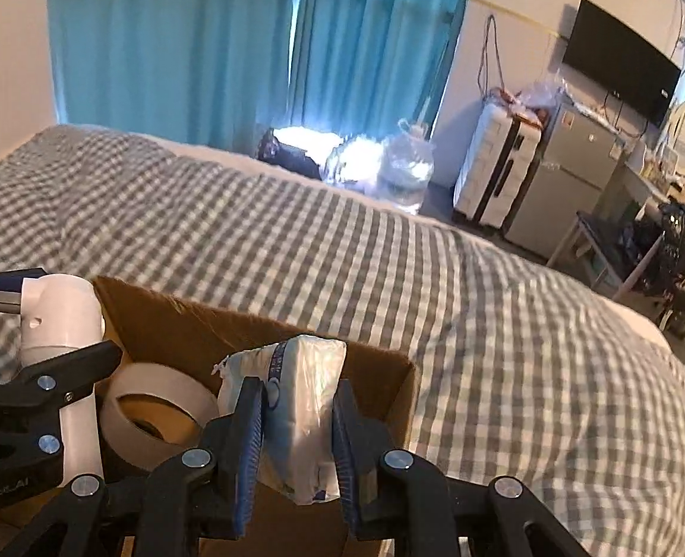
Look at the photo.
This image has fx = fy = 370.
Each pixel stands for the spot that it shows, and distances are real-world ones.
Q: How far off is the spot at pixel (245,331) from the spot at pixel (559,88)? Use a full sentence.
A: Measured point to point, the spot at pixel (559,88) and the spot at pixel (245,331) are 2.052 m apart.
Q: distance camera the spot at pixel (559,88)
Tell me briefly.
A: The spot at pixel (559,88) sits 1.492 m from the camera.
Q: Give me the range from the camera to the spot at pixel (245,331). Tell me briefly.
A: The depth of the spot at pixel (245,331) is 0.209 m.
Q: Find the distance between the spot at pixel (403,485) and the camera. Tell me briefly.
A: The spot at pixel (403,485) sits 0.068 m from the camera.
